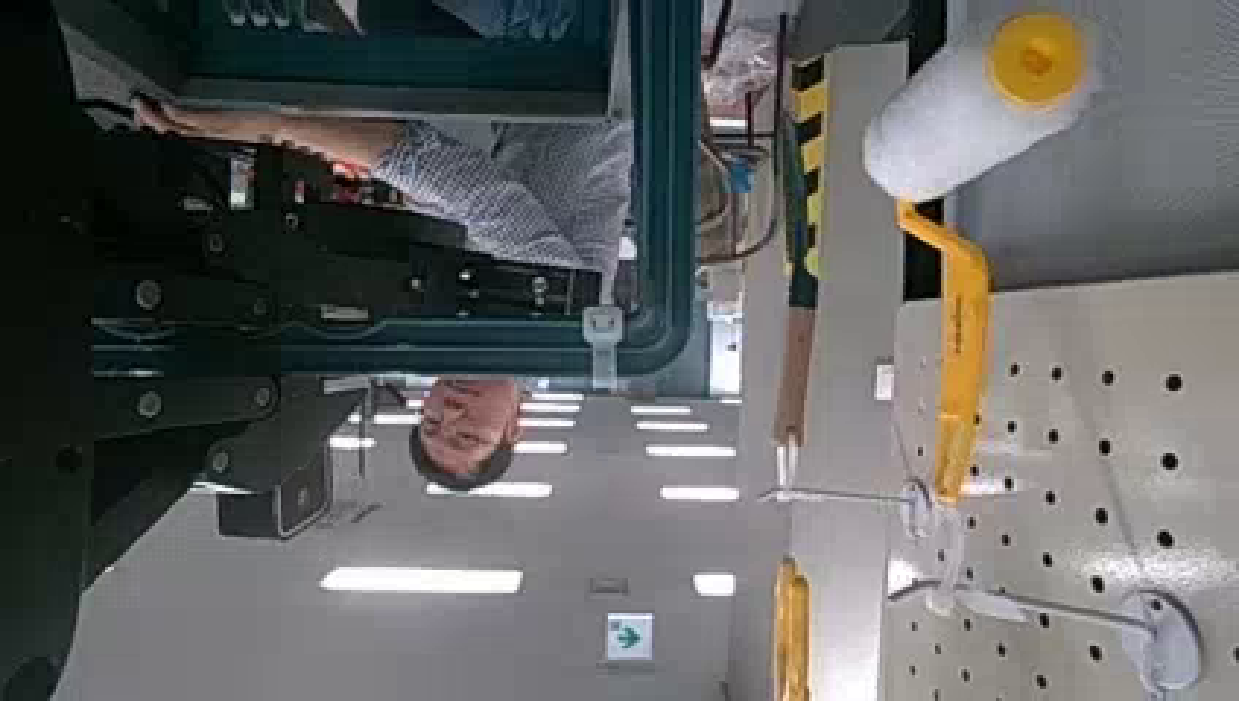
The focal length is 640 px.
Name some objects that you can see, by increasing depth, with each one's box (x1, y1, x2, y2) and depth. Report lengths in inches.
1. white yellow paint roller: [865, 12, 1099, 505]; 7.2 in
2. yellow handle tool: [897, 202, 991, 505]; 8.8 in
3. white pegboard: [882, 275, 1239, 701]; 10.3 in
4. yellow handle tool: [774, 558, 809, 701]; 15.5 in
5. ceiling light: [693, 572, 736, 596]; 129.6 in
6. ceiling light: [321, 567, 523, 593]; 135.2 in
7. ceiling light: [660, 485, 739, 502]; 148.7 in
8. ceiling light: [646, 444, 736, 459]; 158.0 in
9. ceiling light: [514, 441, 567, 456]; 161.3 in

